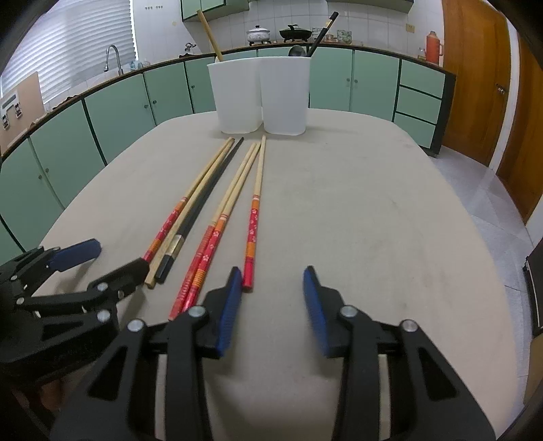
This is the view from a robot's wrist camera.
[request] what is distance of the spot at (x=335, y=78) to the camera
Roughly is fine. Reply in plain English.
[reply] The estimated depth of the spot at (x=335, y=78) from the camera is 131 centimetres.
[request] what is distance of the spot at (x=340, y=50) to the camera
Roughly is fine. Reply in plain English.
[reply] The estimated depth of the spot at (x=340, y=50) from the camera is 111 centimetres.
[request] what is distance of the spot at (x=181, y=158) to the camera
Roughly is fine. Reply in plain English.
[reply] The estimated depth of the spot at (x=181, y=158) from the camera is 27 centimetres.
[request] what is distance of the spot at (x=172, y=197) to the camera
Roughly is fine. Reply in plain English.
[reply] The estimated depth of the spot at (x=172, y=197) from the camera is 20 centimetres.
